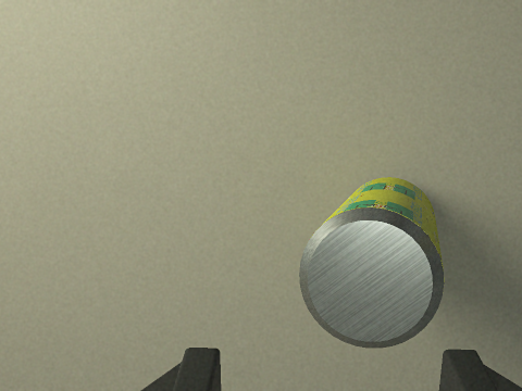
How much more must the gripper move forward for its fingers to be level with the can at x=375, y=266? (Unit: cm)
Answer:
about 7.2 cm
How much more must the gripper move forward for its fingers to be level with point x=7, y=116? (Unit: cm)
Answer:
about 26.5 cm
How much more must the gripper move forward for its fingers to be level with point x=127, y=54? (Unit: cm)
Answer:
about 25.3 cm
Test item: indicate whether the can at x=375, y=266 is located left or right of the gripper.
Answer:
right
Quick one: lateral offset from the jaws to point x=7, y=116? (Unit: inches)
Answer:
left: 7.8 in
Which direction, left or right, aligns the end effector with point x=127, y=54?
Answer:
left
